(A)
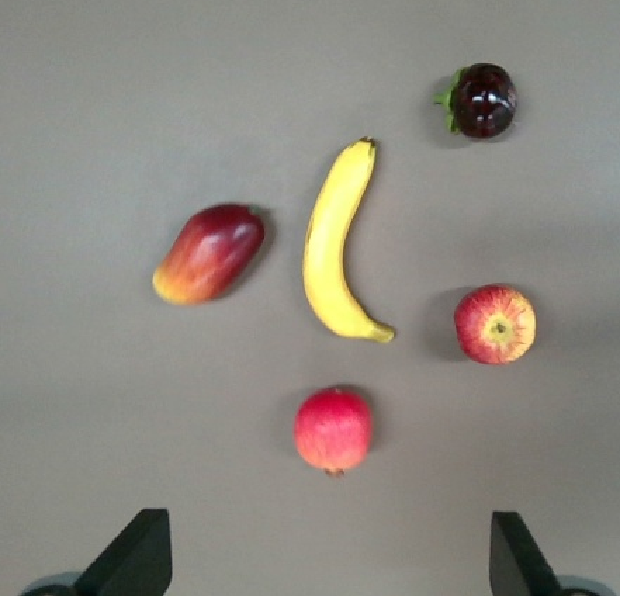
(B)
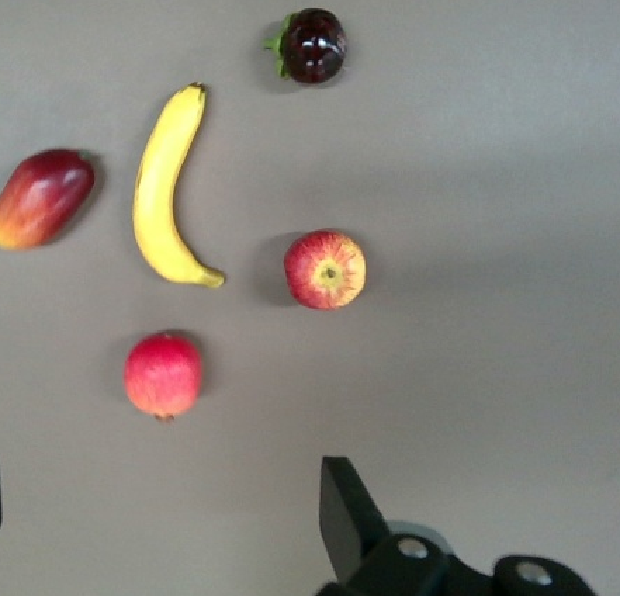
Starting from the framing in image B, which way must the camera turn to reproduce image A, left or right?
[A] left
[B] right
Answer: [A]
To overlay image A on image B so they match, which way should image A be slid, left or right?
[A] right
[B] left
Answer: [B]
